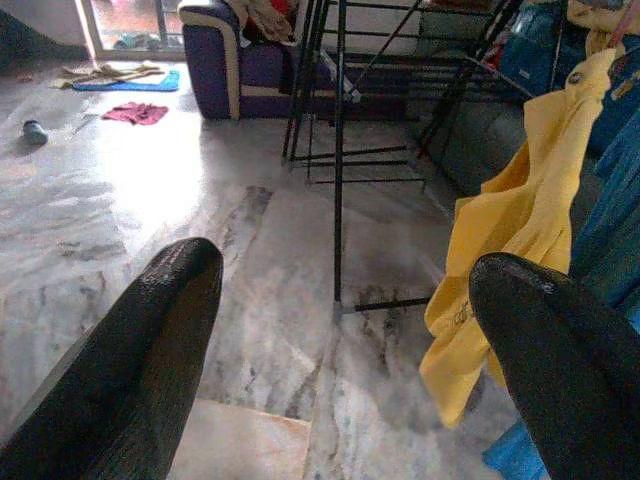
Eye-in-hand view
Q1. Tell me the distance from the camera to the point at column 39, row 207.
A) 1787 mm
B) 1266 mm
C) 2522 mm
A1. B

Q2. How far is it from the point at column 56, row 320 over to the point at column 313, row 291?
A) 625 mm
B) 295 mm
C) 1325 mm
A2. A

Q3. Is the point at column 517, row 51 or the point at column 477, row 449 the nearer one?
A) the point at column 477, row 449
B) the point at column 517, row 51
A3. A

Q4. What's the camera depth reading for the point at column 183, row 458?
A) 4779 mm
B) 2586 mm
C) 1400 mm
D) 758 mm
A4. D

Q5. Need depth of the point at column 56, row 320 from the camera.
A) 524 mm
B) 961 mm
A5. B

